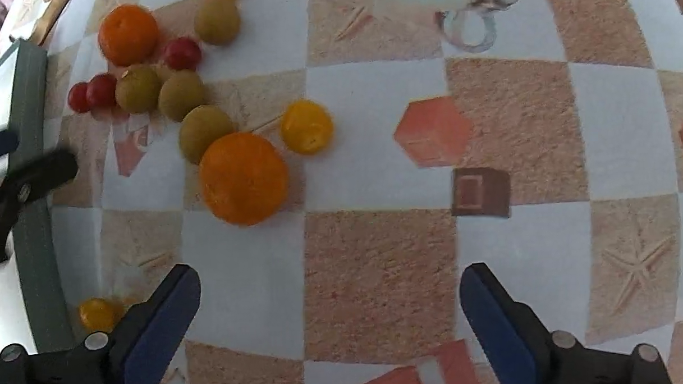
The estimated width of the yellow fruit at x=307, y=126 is 0.8in.
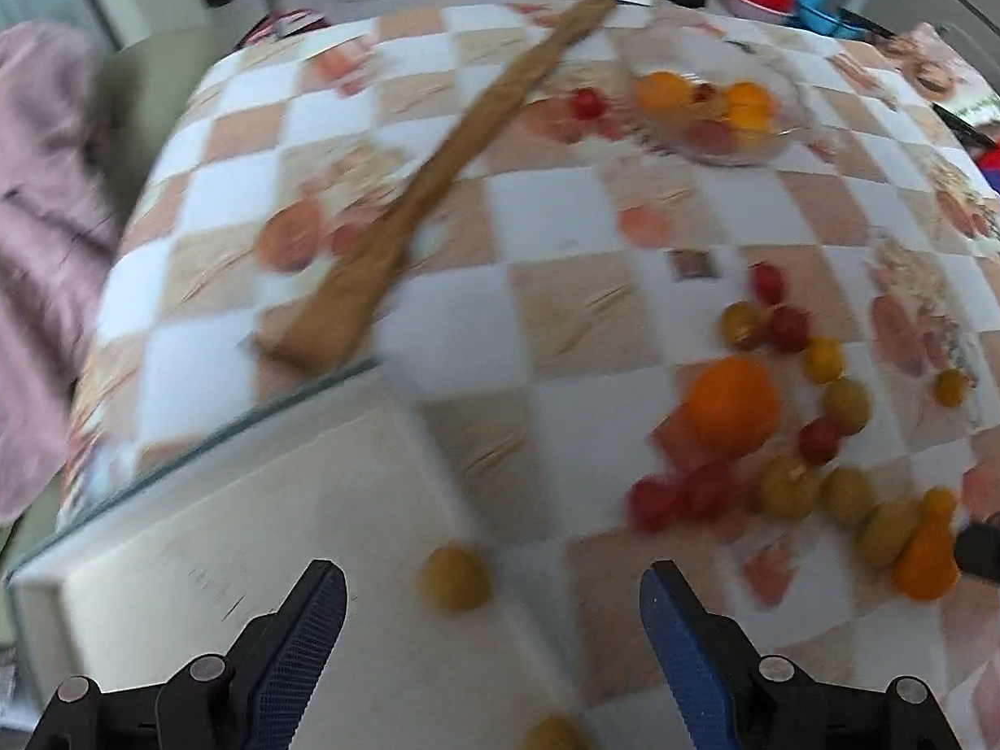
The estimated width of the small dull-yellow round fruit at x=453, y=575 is 1.0in.
